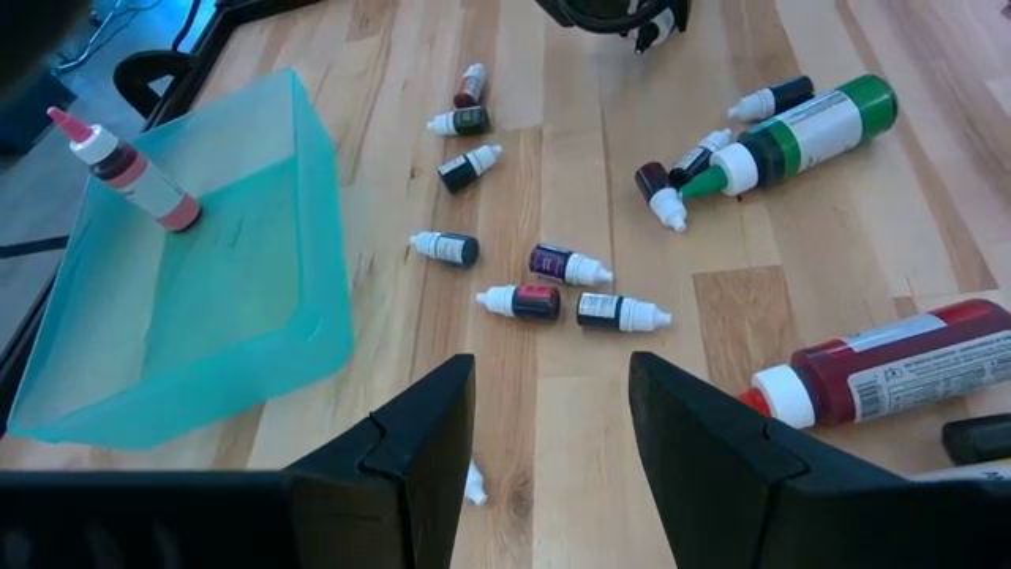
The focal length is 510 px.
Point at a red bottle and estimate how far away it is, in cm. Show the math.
Pixel: (921, 361)
Opposite edges: (866, 330), (891, 413)
Span in pixels = sqrt((891 - 866)^2 + (413 - 330)^2) = 87 px
Physical span: about 3.5 cm
Depth = focal length * physical span / span in pixels = 510 * 3.5 / 87 = 20.5 cm
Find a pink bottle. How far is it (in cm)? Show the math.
Pixel: (120, 166)
Opposite edges: (108, 183), (133, 149)
Span in pixels = sqrt((133 - 108)^2 + (183 - 149)^2) = 42 px
Physical span: about 3.3 cm
Depth = focal length * physical span / span in pixels = 510 * 3.3 / 42 = 40.1 cm
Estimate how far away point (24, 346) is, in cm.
39.5
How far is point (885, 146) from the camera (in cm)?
29.3
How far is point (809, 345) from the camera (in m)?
0.247
